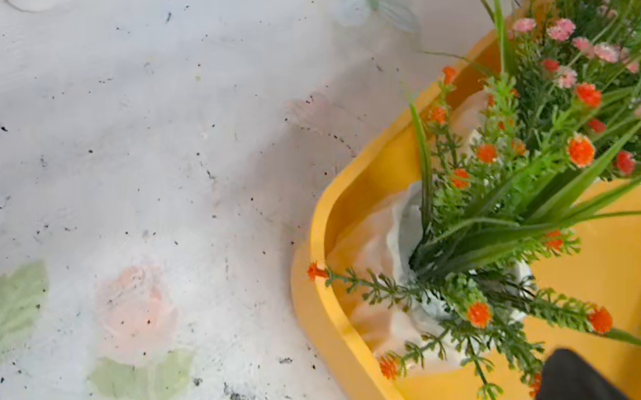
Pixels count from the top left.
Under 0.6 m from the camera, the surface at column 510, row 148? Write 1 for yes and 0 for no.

1

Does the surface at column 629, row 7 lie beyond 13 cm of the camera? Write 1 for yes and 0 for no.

1

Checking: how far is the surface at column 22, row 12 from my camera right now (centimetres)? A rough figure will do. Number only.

34

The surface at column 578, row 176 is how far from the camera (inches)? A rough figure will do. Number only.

10

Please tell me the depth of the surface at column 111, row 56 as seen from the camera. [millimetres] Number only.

354

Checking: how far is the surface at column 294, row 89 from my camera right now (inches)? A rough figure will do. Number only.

16

